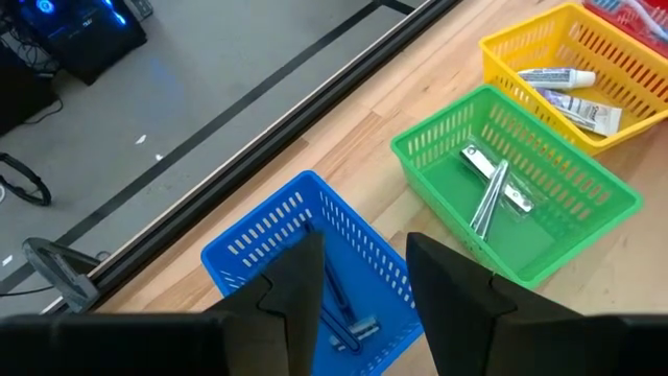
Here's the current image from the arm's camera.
[request] For the toothpaste tube at (595, 116), what's the left/right correction for the gripper?
A. right 23.8 centimetres
B. left 23.8 centimetres
[reply] A
[request] Before approaching the blue basket at (370, 266), how far must I move horizontally and vertically to be lined up?
A. right 1.8 centimetres / down 10.4 centimetres
B. right 1.8 centimetres / up 10.4 centimetres
[reply] A
[request] Specify the displacement of the fingertips to the yellow basket at (567, 38), resolved along the gripper's left-right, up-down and forward-back axes.
A. left 23.3 centimetres / down 8.7 centimetres / forward 29.3 centimetres
B. left 23.3 centimetres / up 8.7 centimetres / forward 29.3 centimetres
C. right 23.3 centimetres / up 8.7 centimetres / forward 29.3 centimetres
D. right 23.3 centimetres / down 8.7 centimetres / forward 29.3 centimetres
[reply] C
[request] Is the green basket at (586, 200) left or right of the gripper, and by how much?
A. right 18.7 centimetres
B. left 18.7 centimetres
[reply] A
[request] fingertips to the green basket at (586, 200), forward component along the gripper's pointing direction only?
A. 8.9 centimetres
B. 3.0 centimetres
C. 15.2 centimetres
D. 5.2 centimetres
[reply] C
